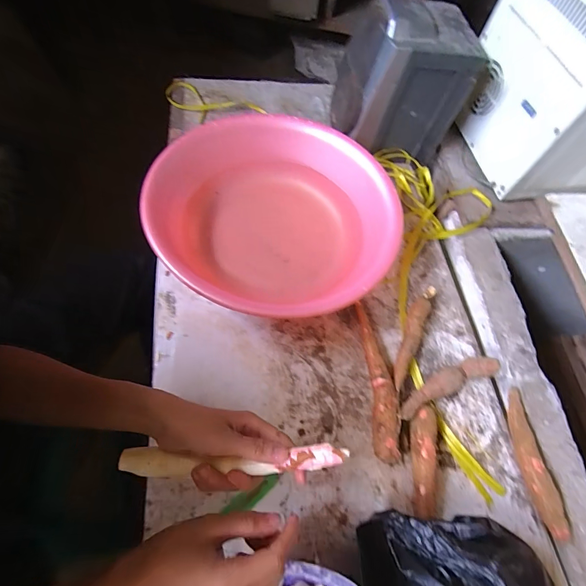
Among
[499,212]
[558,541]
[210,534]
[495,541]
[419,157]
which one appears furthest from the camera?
[419,157]

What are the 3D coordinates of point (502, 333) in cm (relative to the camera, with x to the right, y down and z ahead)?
(36.7, 7.1, 64.2)

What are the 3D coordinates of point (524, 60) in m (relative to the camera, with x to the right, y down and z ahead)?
(0.437, -0.440, 0.690)

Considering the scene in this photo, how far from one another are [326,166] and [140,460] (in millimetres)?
585

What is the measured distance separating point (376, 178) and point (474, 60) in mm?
262

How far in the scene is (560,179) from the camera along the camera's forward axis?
73.4 cm

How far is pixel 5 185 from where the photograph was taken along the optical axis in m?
1.015

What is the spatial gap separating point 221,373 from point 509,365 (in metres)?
0.478

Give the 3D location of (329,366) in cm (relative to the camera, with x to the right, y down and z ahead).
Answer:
(5.8, 12.0, 58.0)

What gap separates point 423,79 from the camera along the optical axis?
65.8 cm

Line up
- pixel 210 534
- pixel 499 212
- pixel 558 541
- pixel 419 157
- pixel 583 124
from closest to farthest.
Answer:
pixel 210 534, pixel 558 541, pixel 583 124, pixel 499 212, pixel 419 157

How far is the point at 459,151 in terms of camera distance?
0.840 m

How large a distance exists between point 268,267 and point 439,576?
0.467 meters

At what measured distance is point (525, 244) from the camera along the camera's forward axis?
754 mm

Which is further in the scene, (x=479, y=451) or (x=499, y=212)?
(x=499, y=212)

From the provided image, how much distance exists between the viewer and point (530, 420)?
571 millimetres

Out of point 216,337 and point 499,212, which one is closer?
point 216,337

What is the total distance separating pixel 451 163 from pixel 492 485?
2.099ft

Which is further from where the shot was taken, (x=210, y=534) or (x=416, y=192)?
(x=416, y=192)

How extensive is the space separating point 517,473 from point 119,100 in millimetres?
1554

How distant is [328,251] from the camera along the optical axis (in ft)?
2.109

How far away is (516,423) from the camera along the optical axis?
550 millimetres

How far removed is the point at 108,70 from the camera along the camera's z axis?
1.217m
